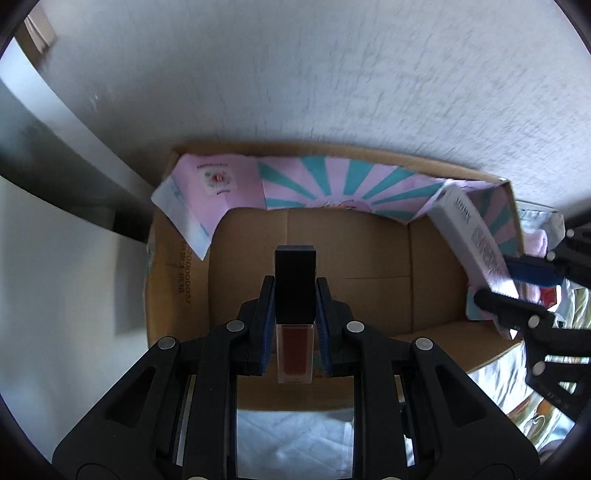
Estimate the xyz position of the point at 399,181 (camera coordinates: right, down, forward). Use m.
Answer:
(0.094, -0.054, 0.184)

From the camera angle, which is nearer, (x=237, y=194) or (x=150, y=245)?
(x=150, y=245)

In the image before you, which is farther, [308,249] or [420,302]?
[420,302]

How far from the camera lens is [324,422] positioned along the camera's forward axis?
0.195m

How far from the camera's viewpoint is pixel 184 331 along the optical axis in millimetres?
172

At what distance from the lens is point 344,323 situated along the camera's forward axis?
0.275 feet

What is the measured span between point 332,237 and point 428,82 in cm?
17.9

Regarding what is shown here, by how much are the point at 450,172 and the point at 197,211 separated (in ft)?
0.784

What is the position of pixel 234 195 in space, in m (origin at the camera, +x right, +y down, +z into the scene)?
(-0.059, -0.045, 0.215)

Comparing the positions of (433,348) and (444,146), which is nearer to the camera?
(433,348)

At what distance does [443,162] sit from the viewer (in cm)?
16.8

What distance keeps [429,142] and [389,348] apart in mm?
166

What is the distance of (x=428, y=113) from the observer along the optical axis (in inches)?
4.92

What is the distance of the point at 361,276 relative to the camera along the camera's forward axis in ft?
0.771

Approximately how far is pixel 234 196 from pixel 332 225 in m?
0.109

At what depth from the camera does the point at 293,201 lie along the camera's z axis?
22.9 centimetres

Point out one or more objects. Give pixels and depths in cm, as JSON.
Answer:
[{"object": "empty cardboard box", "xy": [369, 295], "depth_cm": 23.0}, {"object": "lip tint", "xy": [296, 314], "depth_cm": 10.9}]

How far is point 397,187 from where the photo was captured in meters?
0.191
